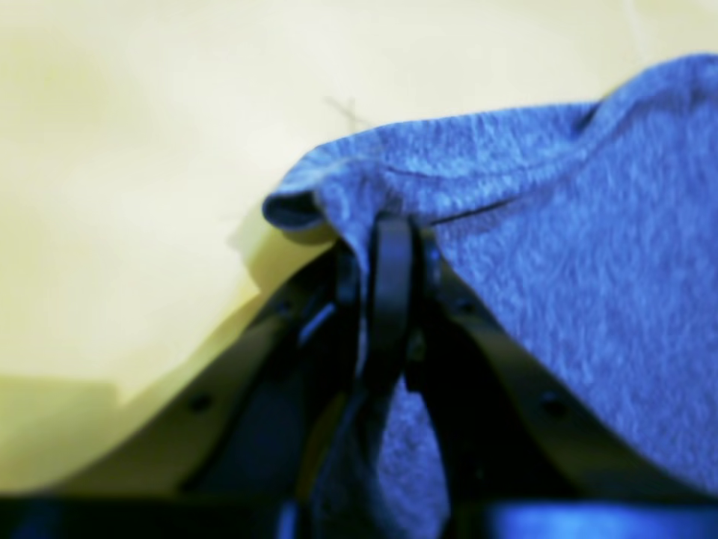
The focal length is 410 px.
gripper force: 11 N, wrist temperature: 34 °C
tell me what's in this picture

a close-up of dark gripper fingers at a piece of blue fabric, which is lying on a pale yellowish surface.

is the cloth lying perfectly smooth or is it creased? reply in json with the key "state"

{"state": "creased"}

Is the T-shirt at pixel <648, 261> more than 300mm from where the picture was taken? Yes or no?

No.

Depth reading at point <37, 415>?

109mm.

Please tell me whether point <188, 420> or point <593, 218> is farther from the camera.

Point <593, 218>.

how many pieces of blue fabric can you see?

just one

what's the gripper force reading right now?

11 N

